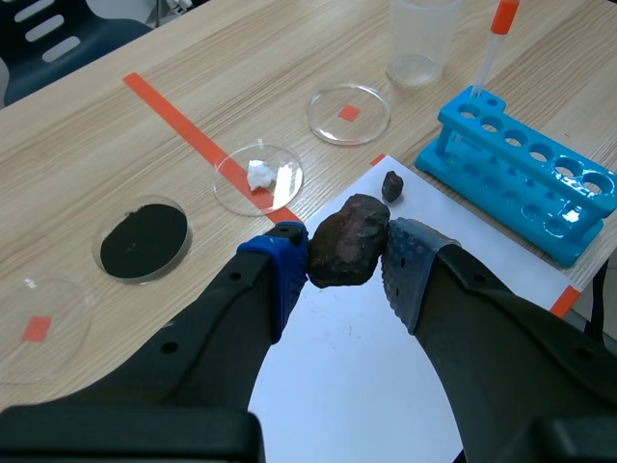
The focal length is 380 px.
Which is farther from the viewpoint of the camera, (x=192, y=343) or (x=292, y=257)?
(x=292, y=257)

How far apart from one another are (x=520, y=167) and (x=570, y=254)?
0.265 ft

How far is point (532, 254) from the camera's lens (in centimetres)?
32.0

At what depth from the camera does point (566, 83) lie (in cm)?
42.4

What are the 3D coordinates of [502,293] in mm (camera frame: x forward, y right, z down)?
(92, 47, 14)

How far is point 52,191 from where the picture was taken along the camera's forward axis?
0.381 m

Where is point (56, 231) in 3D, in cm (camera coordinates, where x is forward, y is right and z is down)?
(35.6, -24.2, -0.7)

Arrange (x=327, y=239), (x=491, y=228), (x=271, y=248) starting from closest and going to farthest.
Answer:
(x=271, y=248)
(x=327, y=239)
(x=491, y=228)

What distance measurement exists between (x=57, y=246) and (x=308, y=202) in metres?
0.237

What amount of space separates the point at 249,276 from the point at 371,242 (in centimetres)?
5.0

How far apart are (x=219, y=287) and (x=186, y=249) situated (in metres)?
0.259

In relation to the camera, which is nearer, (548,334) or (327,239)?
(548,334)

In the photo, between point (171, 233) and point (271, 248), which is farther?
point (171, 233)

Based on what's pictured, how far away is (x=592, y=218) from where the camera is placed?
0.270 metres

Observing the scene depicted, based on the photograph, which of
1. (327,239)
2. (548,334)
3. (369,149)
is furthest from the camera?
(369,149)

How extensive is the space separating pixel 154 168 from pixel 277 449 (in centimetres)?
28.8

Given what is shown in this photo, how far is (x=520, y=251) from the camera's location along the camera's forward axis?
12.66 inches

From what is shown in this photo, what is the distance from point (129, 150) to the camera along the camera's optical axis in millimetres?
403

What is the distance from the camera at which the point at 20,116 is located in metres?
0.438

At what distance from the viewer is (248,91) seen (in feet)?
1.448

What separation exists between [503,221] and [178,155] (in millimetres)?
321

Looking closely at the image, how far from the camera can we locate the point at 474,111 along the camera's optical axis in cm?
31.6

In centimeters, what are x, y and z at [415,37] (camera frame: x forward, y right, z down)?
(37.9, 10.4, -20.3)
